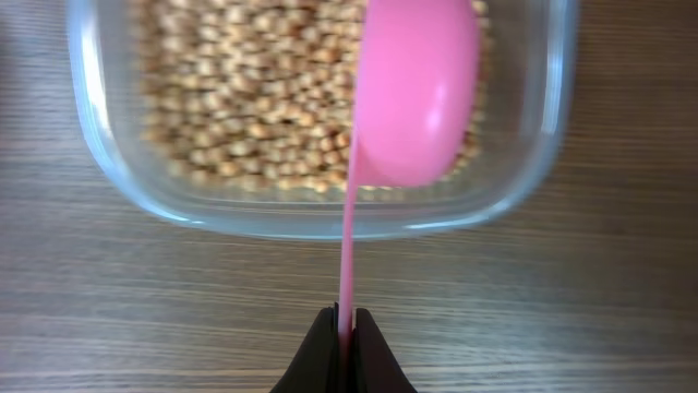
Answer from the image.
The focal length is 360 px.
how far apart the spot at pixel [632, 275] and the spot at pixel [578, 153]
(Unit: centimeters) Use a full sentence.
From the spot at pixel [632, 275] to the spot at pixel [578, 153] it is 8.5 centimetres.
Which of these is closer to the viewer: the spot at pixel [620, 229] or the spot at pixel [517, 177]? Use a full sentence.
Depth-wise, of the spot at pixel [620, 229] and the spot at pixel [517, 177], the nearer is the spot at pixel [517, 177].
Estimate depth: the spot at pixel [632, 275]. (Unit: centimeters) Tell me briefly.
The depth of the spot at pixel [632, 275] is 21.3 centimetres.
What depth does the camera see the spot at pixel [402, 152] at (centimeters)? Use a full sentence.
The camera sees the spot at pixel [402, 152] at a depth of 11.0 centimetres.
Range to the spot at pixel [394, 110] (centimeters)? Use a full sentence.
From where the picture was taken, the spot at pixel [394, 110] is about 10.6 centimetres away.
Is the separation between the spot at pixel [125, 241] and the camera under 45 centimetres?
Yes
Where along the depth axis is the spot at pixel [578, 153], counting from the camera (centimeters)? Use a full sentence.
From where the picture was taken, the spot at pixel [578, 153] is about 20.0 centimetres away.
